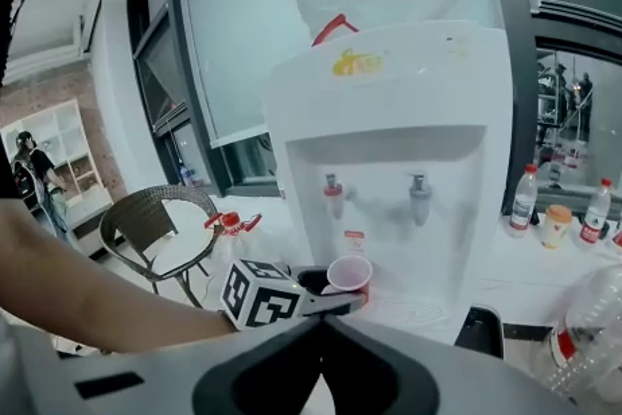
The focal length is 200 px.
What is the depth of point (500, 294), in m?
0.44
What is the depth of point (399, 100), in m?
0.18
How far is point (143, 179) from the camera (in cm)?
163.0
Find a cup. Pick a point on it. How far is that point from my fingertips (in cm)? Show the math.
Where the fingertips would meet: at (310, 311), depth ≈ 10.7 cm
Cup: at (350, 274), depth ≈ 34.4 cm
Forward = object depth - fingertip depth = 34.4 - 10.7 = 23.7 cm
Right of the fingertips ≈ 5.5 cm
Down from the fingertips ≈ 4.9 cm
Straight-line distance = √(forward² + right² + down²) = √(23.7² + 5.5² + 4.9²) = 24.8 cm
